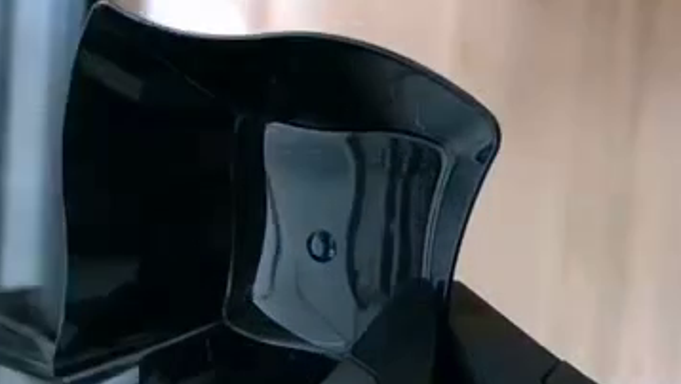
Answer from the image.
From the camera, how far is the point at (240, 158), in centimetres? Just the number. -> 17
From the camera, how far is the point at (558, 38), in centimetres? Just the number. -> 22
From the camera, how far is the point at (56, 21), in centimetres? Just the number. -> 34
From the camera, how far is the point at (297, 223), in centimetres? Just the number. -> 16
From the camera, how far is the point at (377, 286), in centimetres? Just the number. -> 15
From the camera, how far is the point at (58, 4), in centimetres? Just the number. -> 34
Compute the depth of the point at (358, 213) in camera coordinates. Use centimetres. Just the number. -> 15
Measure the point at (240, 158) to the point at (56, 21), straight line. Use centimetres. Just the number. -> 23
